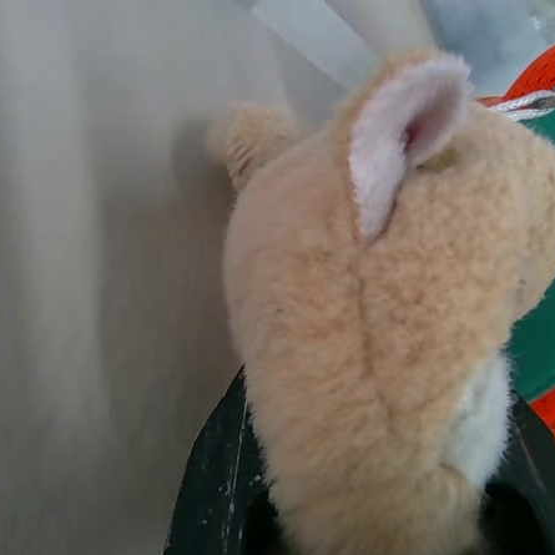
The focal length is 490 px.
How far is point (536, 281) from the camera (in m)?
0.061
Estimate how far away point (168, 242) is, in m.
0.109
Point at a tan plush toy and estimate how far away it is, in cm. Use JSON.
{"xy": [383, 363], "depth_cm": 5.5}
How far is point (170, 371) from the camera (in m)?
0.097
